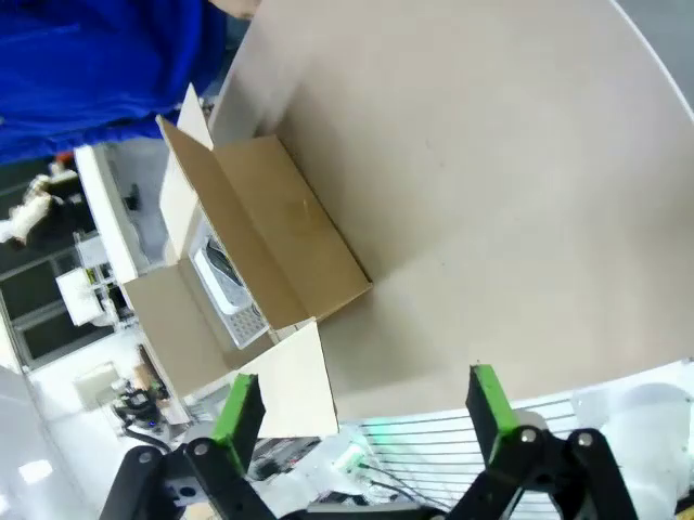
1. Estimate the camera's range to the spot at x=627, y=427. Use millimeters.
approx. 380 millimeters
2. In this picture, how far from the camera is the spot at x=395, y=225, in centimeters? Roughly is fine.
approx. 43 centimeters
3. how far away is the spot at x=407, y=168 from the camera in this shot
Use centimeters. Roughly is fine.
approx. 39 centimeters
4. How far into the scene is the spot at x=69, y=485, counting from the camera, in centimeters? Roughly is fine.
approx. 353 centimeters
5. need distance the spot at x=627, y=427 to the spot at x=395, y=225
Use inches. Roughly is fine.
approx. 16 inches
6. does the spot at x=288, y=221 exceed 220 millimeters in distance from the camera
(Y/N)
Y
